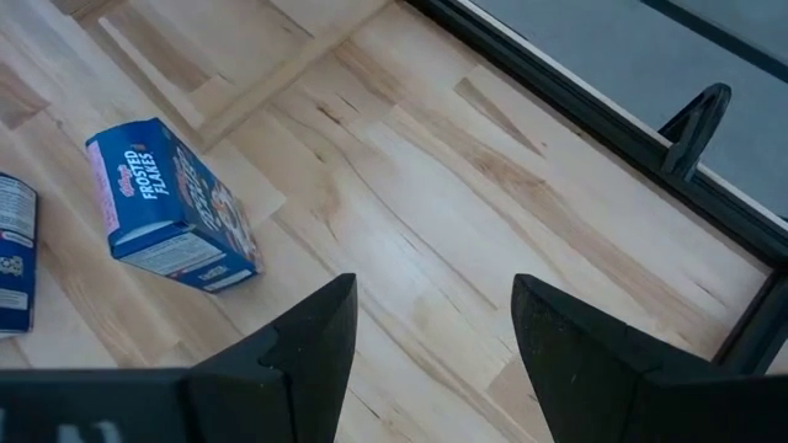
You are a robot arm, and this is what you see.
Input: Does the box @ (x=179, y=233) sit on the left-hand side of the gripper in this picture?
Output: Yes
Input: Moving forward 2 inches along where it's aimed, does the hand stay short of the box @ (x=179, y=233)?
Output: Yes
